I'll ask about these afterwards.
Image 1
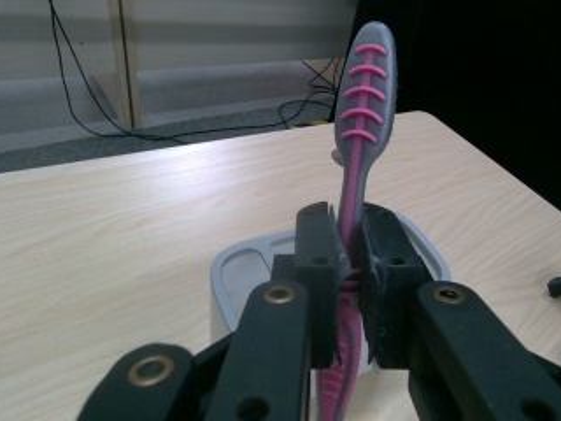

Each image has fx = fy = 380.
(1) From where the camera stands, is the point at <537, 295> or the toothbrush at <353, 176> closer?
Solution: the toothbrush at <353, 176>
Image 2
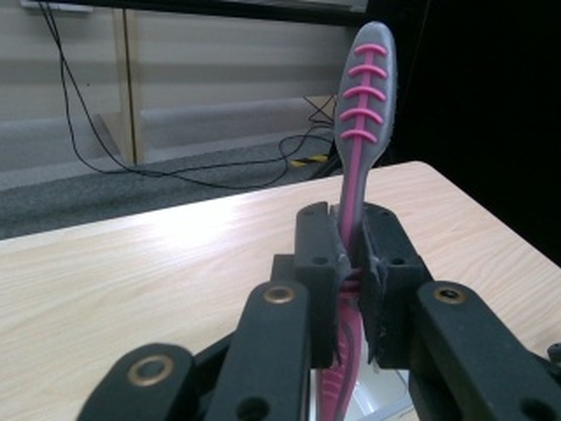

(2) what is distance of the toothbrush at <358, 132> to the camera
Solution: 9.1 cm
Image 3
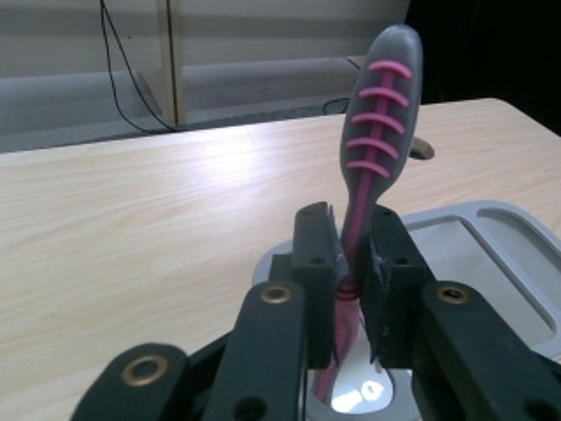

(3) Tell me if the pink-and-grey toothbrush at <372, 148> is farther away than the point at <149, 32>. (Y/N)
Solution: N
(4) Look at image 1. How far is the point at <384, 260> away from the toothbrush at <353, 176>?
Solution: 2.5 cm
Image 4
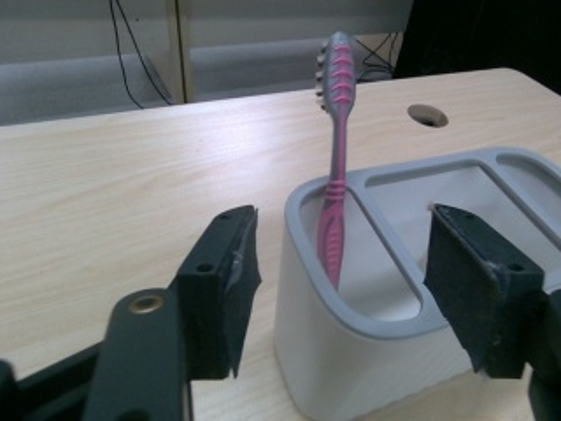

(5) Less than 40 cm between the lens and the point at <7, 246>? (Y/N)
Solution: Y
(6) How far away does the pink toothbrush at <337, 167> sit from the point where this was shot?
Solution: 16.1 cm
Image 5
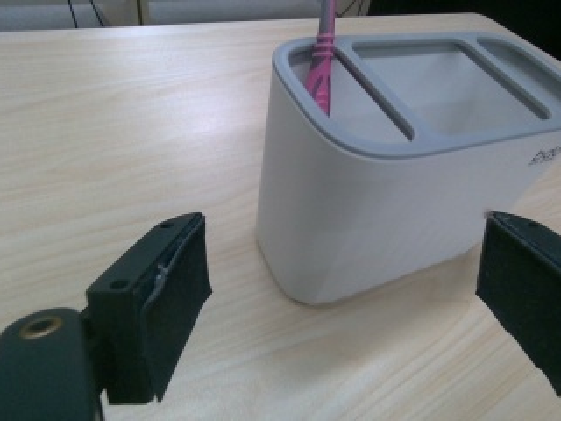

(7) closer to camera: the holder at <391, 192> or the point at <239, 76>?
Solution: the holder at <391, 192>
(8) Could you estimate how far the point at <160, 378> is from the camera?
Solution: 7.4 cm
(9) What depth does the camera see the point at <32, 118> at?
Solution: 27.0 cm
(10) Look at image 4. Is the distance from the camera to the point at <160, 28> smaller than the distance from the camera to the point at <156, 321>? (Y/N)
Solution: N
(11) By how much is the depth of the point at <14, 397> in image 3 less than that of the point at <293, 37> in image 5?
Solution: 20.6 cm
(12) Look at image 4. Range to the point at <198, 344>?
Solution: 7.5 cm
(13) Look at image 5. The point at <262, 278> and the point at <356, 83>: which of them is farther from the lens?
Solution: the point at <262, 278>
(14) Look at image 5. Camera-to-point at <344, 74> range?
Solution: 16.4 cm
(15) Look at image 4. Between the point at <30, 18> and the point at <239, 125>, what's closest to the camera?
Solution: the point at <239, 125>
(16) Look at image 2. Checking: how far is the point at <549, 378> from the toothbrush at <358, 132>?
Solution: 6.2 cm
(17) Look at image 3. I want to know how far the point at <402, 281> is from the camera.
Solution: 7.5 cm
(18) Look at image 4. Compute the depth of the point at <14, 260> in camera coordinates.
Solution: 25.7 cm
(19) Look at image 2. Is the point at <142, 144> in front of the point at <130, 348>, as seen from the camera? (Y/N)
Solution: N
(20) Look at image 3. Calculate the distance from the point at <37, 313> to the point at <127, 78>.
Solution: 138.8 cm
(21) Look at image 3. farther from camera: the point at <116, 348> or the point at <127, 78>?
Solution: the point at <127, 78>
